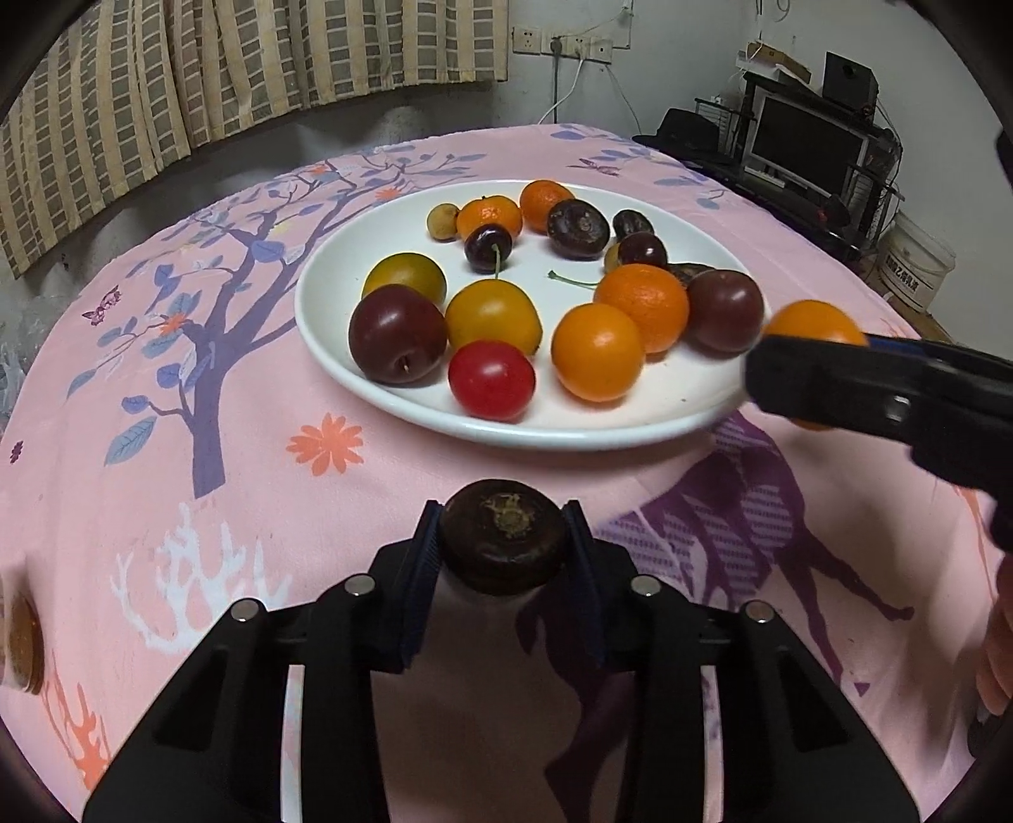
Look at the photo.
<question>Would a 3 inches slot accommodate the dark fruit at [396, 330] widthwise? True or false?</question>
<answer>True</answer>
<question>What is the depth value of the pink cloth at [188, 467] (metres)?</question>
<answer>About 0.139 metres</answer>
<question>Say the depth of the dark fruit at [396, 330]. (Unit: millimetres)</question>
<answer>About 136 millimetres</answer>
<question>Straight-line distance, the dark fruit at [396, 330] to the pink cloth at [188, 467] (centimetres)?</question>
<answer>About 12.2 centimetres</answer>
